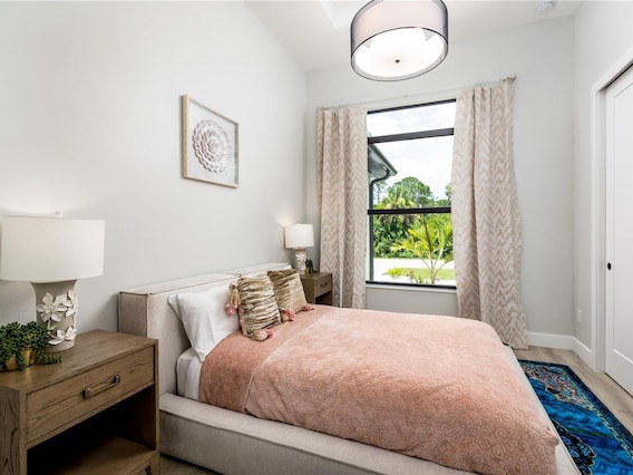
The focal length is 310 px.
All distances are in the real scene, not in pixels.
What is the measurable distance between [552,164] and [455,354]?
8.12 feet

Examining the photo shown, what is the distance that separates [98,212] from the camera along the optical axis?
5.46 ft

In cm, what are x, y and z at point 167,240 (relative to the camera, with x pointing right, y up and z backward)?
(-97, -2, -205)

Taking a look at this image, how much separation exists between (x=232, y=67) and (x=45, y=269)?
2164 mm

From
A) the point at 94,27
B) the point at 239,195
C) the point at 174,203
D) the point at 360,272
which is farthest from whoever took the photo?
the point at 360,272

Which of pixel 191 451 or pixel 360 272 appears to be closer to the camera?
pixel 191 451

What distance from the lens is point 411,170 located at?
138 inches

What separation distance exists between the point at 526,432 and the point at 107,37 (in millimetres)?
2623

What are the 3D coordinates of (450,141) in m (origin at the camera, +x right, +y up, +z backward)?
(1.50, 1.07, -3.33)

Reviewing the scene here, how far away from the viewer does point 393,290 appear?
3511mm

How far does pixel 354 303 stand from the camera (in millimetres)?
3495

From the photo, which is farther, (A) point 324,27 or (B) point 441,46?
(A) point 324,27

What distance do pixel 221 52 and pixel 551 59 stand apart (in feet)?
10.1

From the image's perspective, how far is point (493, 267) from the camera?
9.89ft

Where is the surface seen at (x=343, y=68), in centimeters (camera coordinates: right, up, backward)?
(34, 203, -367)

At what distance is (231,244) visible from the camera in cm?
262

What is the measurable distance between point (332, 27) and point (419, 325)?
2919 millimetres

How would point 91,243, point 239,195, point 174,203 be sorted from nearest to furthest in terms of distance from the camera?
point 91,243
point 174,203
point 239,195

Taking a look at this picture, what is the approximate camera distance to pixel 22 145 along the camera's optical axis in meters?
1.38

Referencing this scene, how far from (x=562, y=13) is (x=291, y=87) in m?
2.76

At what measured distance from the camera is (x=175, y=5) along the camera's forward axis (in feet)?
6.87

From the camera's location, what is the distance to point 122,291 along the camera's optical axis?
172 centimetres
